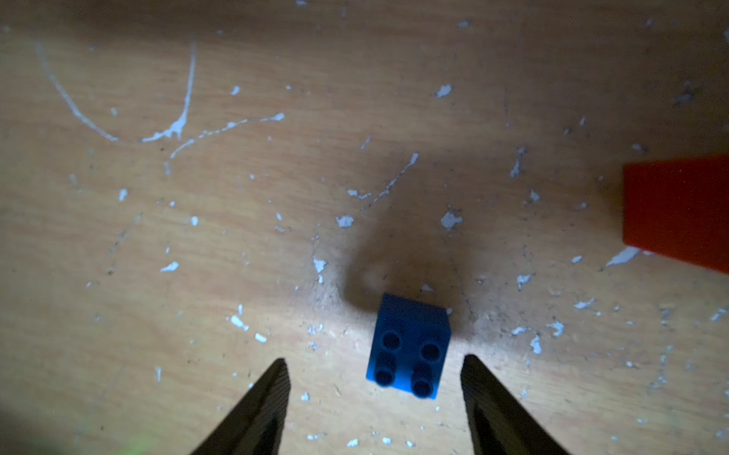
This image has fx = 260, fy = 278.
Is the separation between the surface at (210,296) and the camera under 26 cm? Yes.
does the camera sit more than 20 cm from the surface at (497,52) No.
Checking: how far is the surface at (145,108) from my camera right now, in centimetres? 13.3 cm.
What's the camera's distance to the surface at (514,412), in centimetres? 6.8 cm.
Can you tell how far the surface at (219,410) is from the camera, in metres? 0.153 m.
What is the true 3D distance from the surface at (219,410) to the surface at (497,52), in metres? 0.227 m.
